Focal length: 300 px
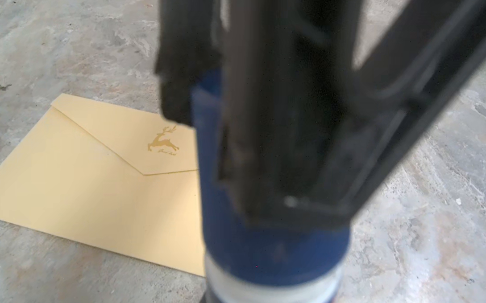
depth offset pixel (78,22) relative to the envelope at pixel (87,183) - 12 cm
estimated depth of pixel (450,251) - 20 cm
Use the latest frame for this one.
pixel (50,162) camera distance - 24 cm
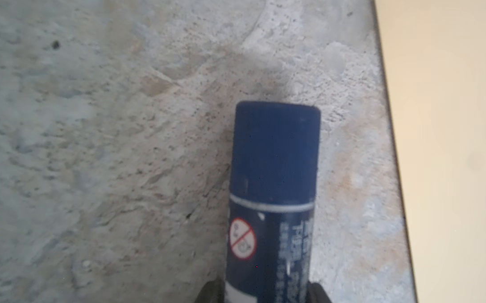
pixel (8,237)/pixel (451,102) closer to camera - pixel (8,237)
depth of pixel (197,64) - 9 cm
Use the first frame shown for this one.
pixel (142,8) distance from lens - 37 cm
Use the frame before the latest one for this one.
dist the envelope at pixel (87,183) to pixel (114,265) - 7 cm
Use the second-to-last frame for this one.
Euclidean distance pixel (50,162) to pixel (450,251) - 30 cm
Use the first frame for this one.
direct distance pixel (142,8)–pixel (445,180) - 37 cm
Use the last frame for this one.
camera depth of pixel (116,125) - 9 cm
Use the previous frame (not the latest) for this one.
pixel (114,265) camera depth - 20 cm
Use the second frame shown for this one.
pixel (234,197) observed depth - 9 cm
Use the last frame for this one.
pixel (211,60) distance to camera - 9 cm
